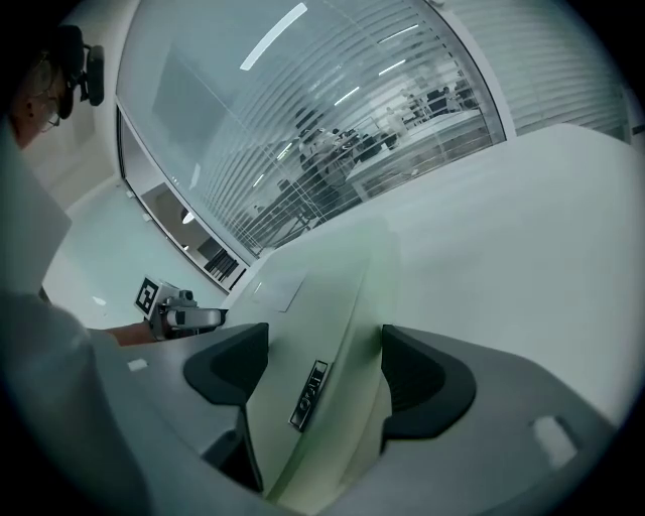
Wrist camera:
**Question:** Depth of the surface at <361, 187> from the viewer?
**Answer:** The camera is 37.1 cm from the surface at <361, 187>.

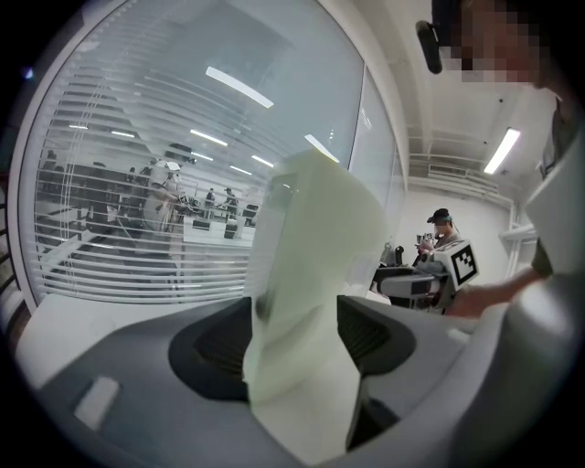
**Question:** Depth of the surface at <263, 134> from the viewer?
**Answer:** The camera is 34.2 cm from the surface at <263, 134>.

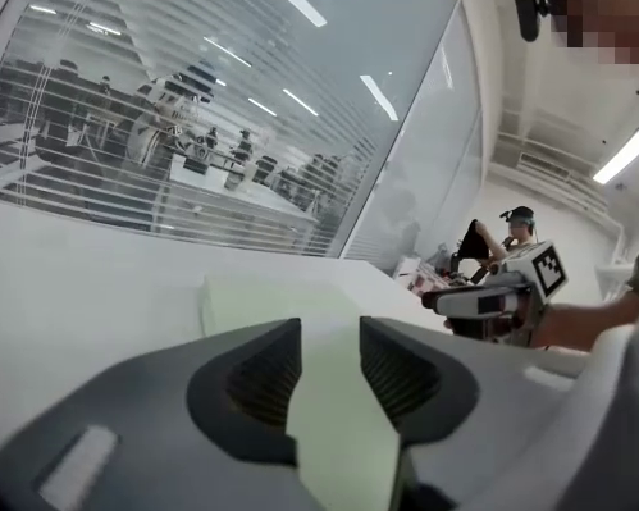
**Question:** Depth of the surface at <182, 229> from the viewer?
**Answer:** The camera is 36.3 cm from the surface at <182, 229>.

